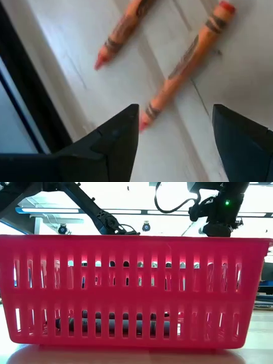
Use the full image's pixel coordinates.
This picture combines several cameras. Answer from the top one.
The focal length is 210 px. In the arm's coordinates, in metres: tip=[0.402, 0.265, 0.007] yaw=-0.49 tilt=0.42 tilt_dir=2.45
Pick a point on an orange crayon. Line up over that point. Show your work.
Orange crayon: pixel (185, 65)
Where the gripper would land: (183, 108)
Offset right in the image ≈ 0.002 m
Offset up in the image ≈ 0.027 m
Image right, in the arm's axes = (cos(yaw), sin(yaw)) = (cos(-0.49), sin(-0.49)) = (0.882, -0.471)
Image up, in the arm's axes = (-sin(yaw), cos(yaw)) = (0.471, 0.882)
Move = offset right · image right + offset up · image up = 0.002 · (0.882, -0.471) + 0.027 · (0.471, 0.882) = (0.014, 0.023) m
New position = tip + move = (0.402, 0.265) + (0.014, 0.023) = (0.416, 0.288) m
Length of the move = √(0.014² + 0.023²) = 0.027 m
Already lined up (within 0.02 m)? 0.027 ≥ 0.02, so no
